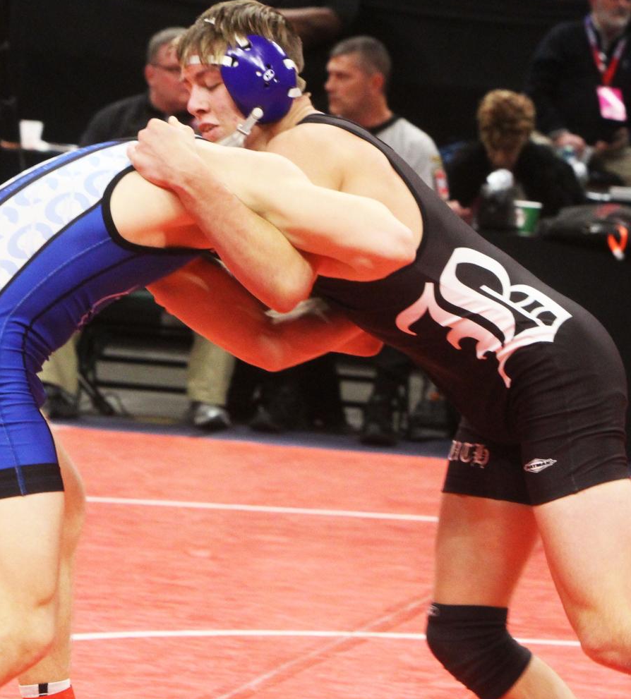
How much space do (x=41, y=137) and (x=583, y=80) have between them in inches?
142

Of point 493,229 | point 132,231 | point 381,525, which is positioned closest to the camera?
point 132,231

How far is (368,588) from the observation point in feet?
28.6

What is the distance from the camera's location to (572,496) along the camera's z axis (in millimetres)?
5060

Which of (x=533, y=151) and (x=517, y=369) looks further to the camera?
(x=533, y=151)

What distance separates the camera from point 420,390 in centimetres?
1597

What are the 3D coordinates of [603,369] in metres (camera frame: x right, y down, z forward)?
(0.58, 0.04, 5.31)

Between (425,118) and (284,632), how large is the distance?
9.72m

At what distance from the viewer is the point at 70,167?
4763mm

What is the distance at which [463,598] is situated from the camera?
5.45 meters

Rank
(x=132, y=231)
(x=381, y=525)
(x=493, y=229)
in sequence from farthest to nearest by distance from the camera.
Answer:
(x=493, y=229) > (x=381, y=525) > (x=132, y=231)

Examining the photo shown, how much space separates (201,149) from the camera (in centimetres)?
476

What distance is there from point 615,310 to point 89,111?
17.6 ft

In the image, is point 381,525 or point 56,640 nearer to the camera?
point 56,640

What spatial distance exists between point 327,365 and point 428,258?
8.78 m

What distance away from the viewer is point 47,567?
177 inches

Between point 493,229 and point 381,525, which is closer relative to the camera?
point 381,525

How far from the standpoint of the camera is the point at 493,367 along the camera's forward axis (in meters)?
5.25

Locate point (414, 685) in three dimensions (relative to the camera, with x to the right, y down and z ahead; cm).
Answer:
(26, 88, 690)

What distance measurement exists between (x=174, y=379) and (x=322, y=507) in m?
6.01

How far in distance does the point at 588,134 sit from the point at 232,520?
6550 millimetres

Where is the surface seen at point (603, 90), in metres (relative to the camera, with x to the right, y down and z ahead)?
(1.75, -1.57, 15.97)

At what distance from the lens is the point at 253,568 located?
9057mm
